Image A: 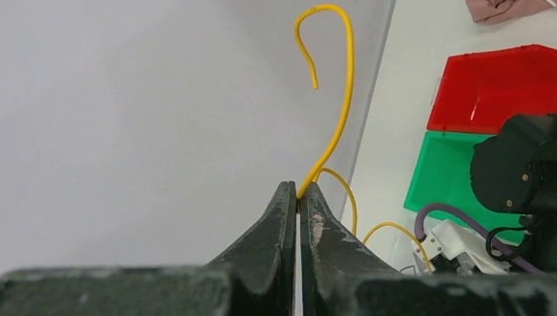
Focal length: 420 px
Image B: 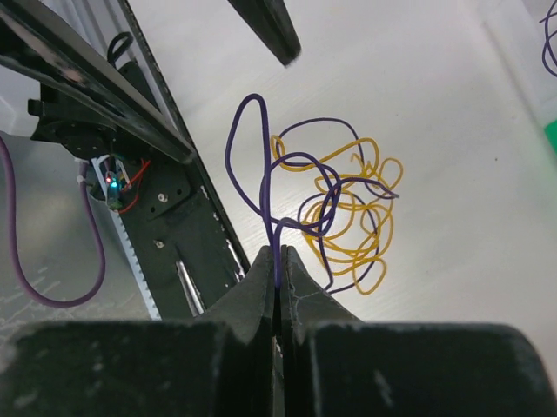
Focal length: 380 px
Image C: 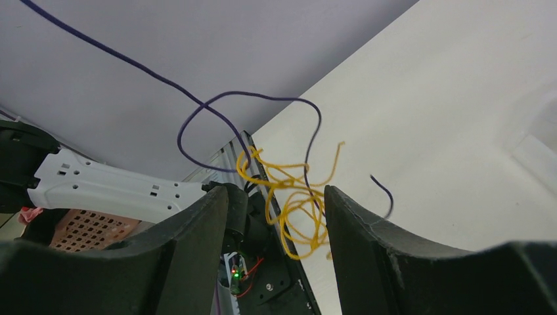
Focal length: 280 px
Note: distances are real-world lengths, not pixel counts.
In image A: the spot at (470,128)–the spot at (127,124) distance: 51.5 cm
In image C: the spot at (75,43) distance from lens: 50.2 cm
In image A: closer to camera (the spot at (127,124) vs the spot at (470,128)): The spot at (470,128)
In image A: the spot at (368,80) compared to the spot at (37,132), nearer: The spot at (37,132)
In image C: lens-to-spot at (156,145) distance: 67.8 cm
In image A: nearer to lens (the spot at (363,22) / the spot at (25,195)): The spot at (25,195)
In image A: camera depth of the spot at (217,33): 74.4 cm
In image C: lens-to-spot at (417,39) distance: 53.8 cm
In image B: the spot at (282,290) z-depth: 9.8 cm
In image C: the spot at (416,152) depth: 41.7 cm
